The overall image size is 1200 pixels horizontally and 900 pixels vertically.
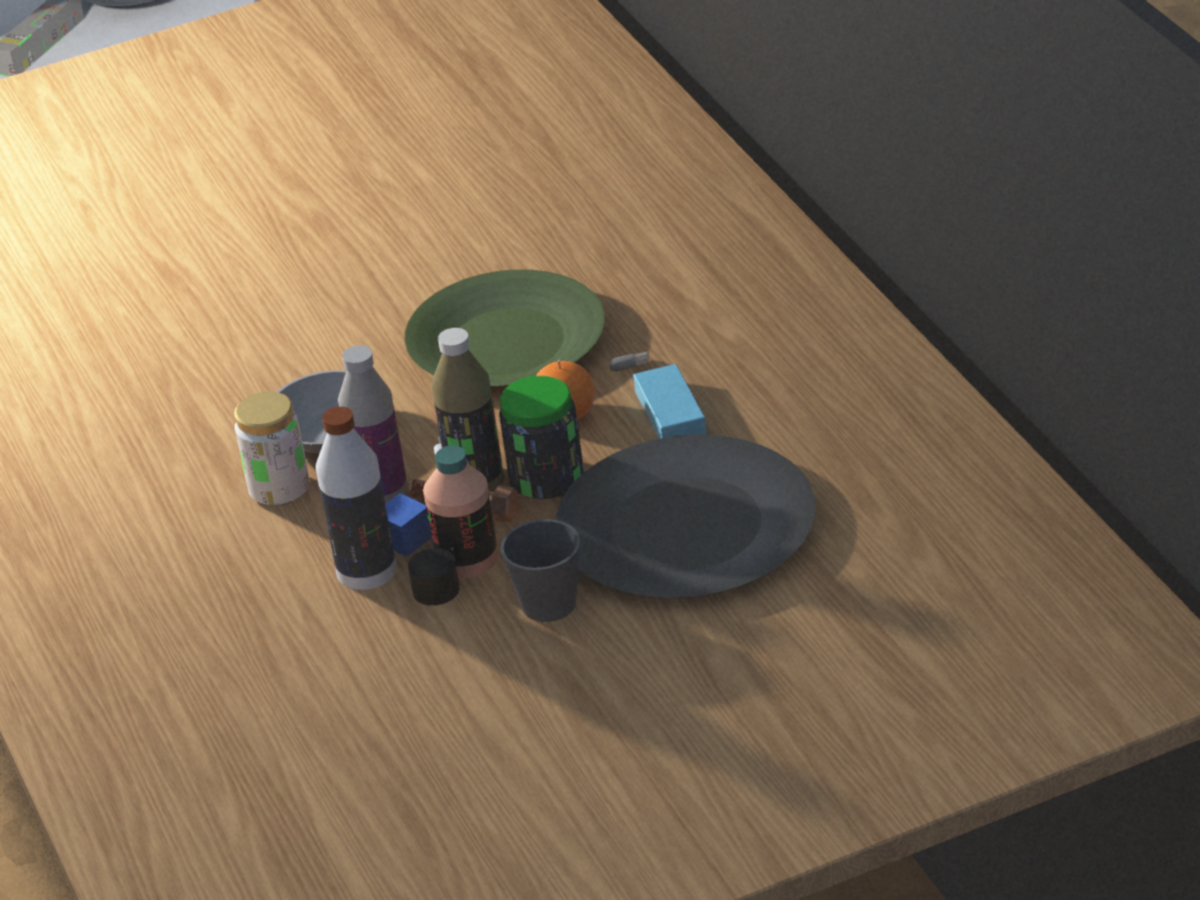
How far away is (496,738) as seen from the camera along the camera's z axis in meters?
3.136

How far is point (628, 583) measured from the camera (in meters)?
3.276

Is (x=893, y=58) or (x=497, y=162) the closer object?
(x=893, y=58)

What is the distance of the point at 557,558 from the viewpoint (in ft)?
10.778

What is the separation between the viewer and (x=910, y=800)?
118.55 inches

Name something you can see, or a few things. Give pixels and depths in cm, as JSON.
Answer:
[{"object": "block", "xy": [669, 402], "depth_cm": 349.0}, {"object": "jar", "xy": [540, 436], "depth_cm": 336.6}]

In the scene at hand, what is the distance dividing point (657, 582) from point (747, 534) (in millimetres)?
117

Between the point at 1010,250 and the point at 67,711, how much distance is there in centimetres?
104.3

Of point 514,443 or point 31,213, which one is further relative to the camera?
point 31,213

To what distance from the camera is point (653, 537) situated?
334.6 centimetres

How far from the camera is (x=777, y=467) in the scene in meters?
3.399

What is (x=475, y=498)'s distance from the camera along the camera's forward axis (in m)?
3.283

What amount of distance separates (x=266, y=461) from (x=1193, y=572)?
0.940 m

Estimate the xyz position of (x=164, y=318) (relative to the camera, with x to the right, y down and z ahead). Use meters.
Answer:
(-0.490, -0.148, 3.759)

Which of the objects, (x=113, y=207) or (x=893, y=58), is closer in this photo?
(x=893, y=58)

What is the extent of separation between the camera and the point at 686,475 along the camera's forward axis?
3420mm

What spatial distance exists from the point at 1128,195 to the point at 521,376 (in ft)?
2.537

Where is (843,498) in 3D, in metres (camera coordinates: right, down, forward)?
(0.245, 0.049, 3.371)
